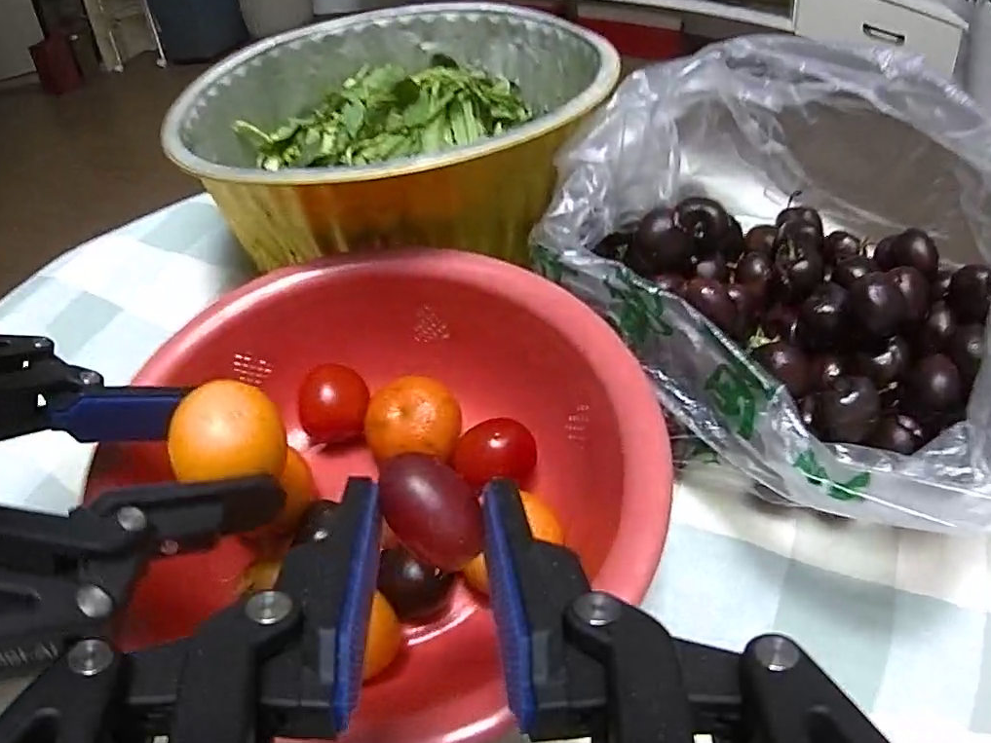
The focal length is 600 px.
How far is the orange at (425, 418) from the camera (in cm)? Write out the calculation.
True span ≈ 3.7 cm
Edges: (364, 418), (461, 418)
Span in the image = 461 − 364 = 97 px
Depth = focal length × true span ÷ span in the image = 600 × 3.7 ÷ 97 = 22.9 cm
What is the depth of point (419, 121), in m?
0.321
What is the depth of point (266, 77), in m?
0.367
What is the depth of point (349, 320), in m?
0.254
